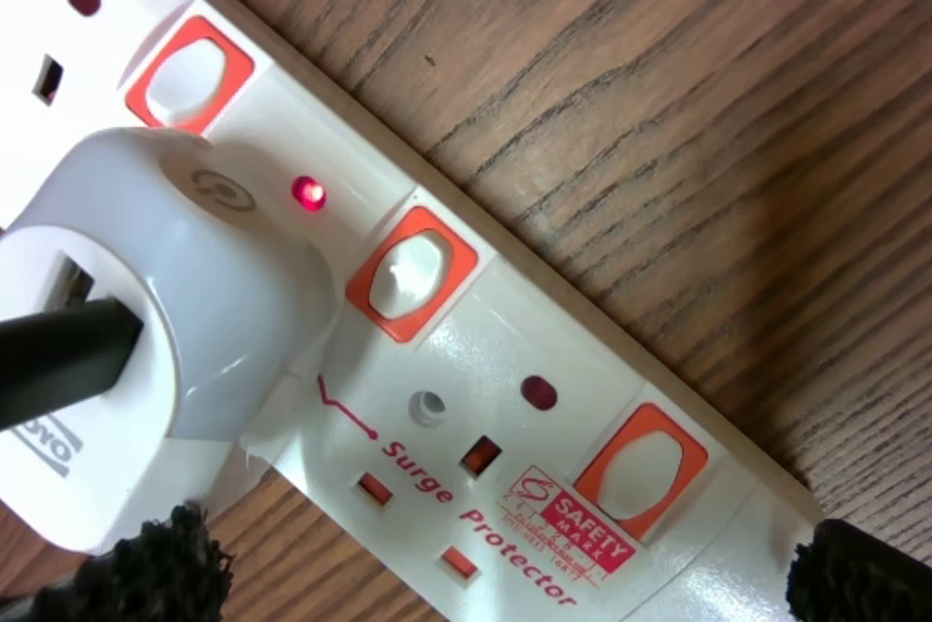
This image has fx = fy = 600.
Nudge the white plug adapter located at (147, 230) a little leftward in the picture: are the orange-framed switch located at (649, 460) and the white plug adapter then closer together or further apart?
further apart

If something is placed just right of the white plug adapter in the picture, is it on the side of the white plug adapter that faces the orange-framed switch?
yes

